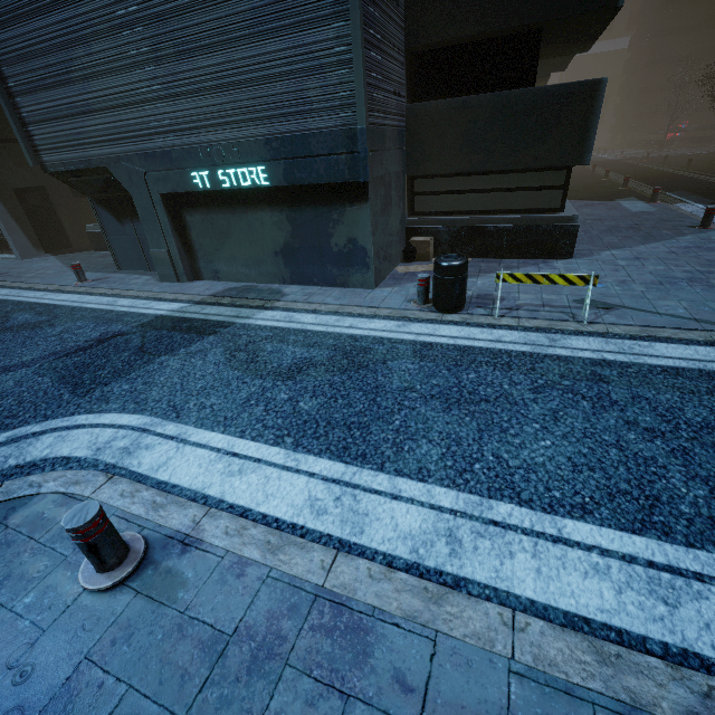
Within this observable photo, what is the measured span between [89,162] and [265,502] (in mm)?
9911

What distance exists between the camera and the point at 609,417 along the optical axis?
3.83 m

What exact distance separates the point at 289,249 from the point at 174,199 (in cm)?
320

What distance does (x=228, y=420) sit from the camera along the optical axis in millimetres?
4301

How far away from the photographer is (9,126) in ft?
40.4

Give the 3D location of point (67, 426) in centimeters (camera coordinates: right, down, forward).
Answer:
(-362, 86, 446)

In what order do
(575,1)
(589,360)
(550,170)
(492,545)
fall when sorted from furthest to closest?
(550,170) → (575,1) → (589,360) → (492,545)

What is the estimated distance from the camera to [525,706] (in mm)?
1932

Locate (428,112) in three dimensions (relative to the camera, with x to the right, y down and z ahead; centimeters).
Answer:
(163, -563, 820)

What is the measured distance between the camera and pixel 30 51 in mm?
7797

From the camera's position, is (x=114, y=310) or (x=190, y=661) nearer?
(x=190, y=661)

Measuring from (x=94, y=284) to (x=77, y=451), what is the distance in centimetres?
807

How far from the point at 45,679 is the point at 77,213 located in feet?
62.9

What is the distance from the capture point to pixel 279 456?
12.2 ft

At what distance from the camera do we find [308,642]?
2.26 m

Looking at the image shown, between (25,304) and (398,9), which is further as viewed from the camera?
(25,304)

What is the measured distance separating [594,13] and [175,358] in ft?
32.2

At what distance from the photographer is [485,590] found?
8.11ft

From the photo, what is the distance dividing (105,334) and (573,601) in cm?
809

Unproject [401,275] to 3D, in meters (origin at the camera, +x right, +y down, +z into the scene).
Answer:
(1.06, -1.96, 8.55)

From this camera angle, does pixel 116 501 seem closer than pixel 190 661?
No

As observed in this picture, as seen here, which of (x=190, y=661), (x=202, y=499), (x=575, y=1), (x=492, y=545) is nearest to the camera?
(x=190, y=661)

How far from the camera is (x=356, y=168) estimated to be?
21.4 feet
